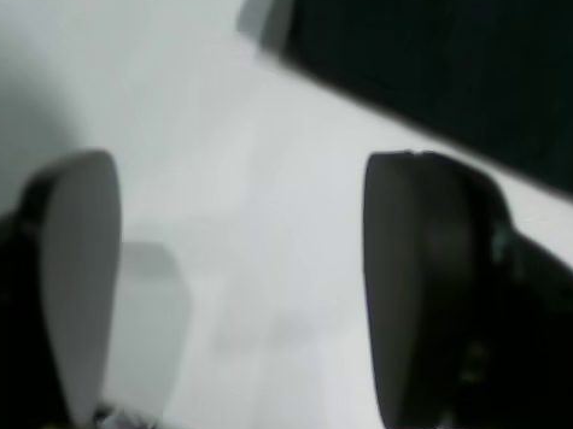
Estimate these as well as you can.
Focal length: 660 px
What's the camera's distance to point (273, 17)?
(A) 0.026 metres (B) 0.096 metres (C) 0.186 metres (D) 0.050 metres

(C) 0.186 metres

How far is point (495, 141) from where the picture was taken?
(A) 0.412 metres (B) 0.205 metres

(B) 0.205 metres

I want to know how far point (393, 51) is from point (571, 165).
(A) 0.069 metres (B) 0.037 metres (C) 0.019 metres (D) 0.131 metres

(A) 0.069 metres

